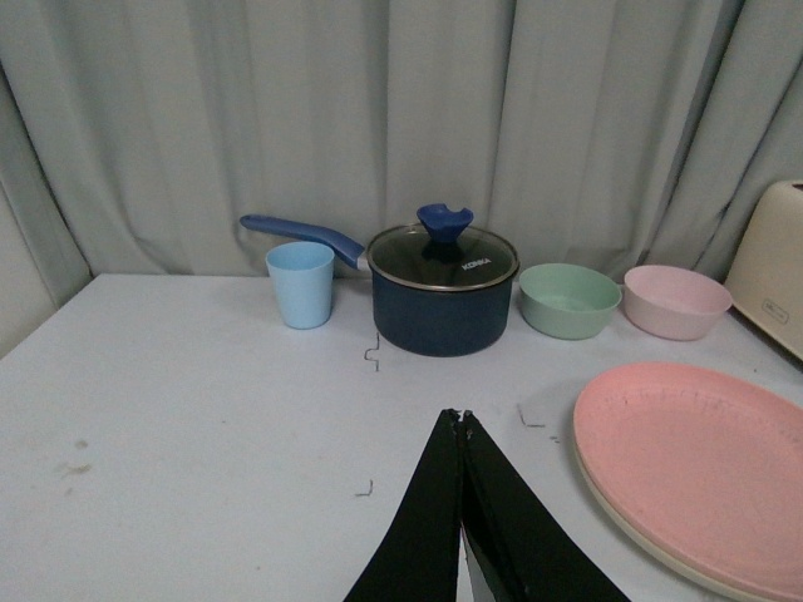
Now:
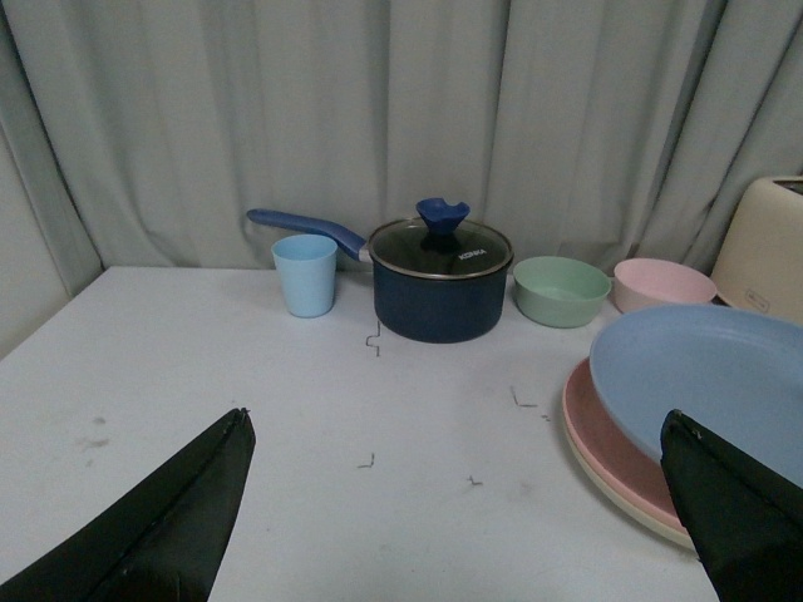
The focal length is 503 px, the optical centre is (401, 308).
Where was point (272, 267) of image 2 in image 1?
[267, 275]
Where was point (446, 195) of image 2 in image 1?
[448, 199]
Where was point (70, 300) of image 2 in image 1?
[56, 310]
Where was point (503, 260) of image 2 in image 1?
[509, 270]
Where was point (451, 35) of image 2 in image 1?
[453, 32]
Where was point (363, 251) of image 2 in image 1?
[361, 259]
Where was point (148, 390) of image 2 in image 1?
[135, 409]
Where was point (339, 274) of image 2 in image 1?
[336, 281]
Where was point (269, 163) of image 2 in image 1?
[262, 167]
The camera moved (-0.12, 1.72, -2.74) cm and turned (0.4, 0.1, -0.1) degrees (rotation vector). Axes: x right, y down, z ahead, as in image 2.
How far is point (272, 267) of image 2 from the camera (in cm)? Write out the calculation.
Match in image 1: (267, 275)
Lens distortion: small
With the camera's turn undone = (267, 275) rotated by (-0.4, -0.1, 0.1) degrees = (266, 278)
Disparity in y = 278 - 267 = 11 px
Pixels from centre = 278 - 308 = -30 px
Depth = (focal length · move down - pixels from centre · move ahead) / disparity = (503 · 1.72 - (-30) · (-2.74)) / 11 = (865.16 - 82.2) / 11 = 782.96 / 11 = 71.2 cm
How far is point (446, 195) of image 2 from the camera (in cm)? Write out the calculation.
Match in image 1: (448, 199)
Lens distortion: small
With the camera's turn undone = (448, 199) rotated by (-0.4, -0.1, 0.1) degrees = (447, 203)
Disparity in y = 203 - 195 = 8 px, too small to triangulate
Depth ≈ 64.1 cm
